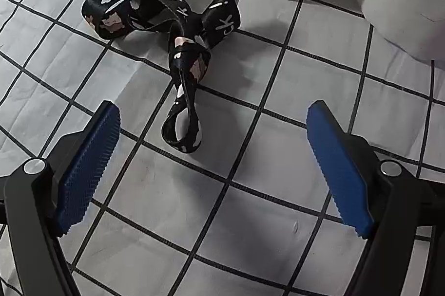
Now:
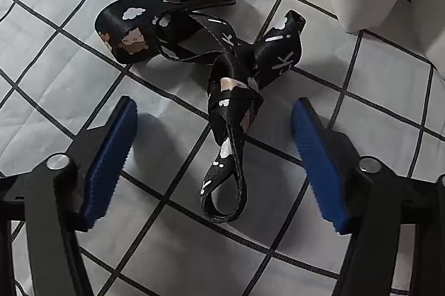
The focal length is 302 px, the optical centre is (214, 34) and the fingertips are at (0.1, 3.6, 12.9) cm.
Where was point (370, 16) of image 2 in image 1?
out of view
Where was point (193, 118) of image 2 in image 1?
[160, 75]
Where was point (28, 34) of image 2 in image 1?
[31, 28]
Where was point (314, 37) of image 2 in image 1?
[257, 5]
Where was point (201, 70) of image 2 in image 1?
[164, 38]
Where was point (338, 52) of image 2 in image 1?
[279, 15]
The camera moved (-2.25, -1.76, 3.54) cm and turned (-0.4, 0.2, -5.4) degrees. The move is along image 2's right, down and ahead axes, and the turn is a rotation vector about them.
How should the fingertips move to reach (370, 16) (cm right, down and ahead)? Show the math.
Match in image 1: out of view, so can't triangulate
Depth by eye ≈ 13.9 cm
Right of the camera ≈ 8.0 cm
Down from the camera ≈ -0.9 cm
From the fingertips = (right, down, depth) - fingertips = (8.0, -0.9, 13.9) - (0.1, 3.6, 12.9) = (7.9, -4.5, 1.0) cm
Between the fingers? no
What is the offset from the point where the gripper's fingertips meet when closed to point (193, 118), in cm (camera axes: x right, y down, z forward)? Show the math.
Match in image 1: (160, 75)
Lens distortion: small
Without the rotation = (160, 75) rotated by (0.4, -0.2, 5.4) degrees = (155, 68)
Shift in y = 68 - 118 = -50 px
Pixels from centre = 68 - 34 = 34 px
Depth = (focal length · move down - pixels from centre · move ahead) / shift = (302 · (-1.76) - 34 · 3.54) / (-50) = (-531.52 - 120.36) / (-50) = -651.88 / (-50) = 13.0 cm
Right of the camera = (x - centre x) · depth / focal length = (193 - 214) · 13.0 / 302 = -0.9 cm
Down from the camera = (y - centre y) · depth / focal length = (118 - 34) · 13.0 / 302 = 3.6 cm
From the fingertips = (right, down, depth) - fingertips = (-0.9, 3.6, 13.0) - (0.1, 3.6, 12.9) = (-1.0, 0.0, 0.1) cm
Between the fingers? yes
